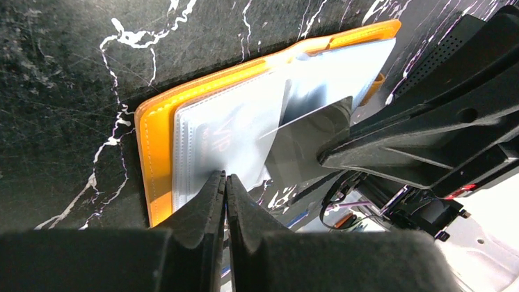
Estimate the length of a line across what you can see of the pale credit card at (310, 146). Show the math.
Actual span ≈ 5.6 cm
Edges: (266, 165), (348, 131)
Span in the image = √((348 − 266)² + (165 − 131)²) = 89 px
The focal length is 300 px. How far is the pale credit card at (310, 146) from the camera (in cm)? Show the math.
Depth = focal length × actual span / span in the image = 300 × 5.6 / 89 = 18.9 cm
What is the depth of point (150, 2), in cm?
8.1
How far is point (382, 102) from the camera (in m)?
0.312
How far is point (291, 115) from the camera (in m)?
0.156
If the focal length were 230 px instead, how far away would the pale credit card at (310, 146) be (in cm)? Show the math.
Depth = focal length × actual span / span in the image = 230 × 5.6 / 89 = 14.5 cm
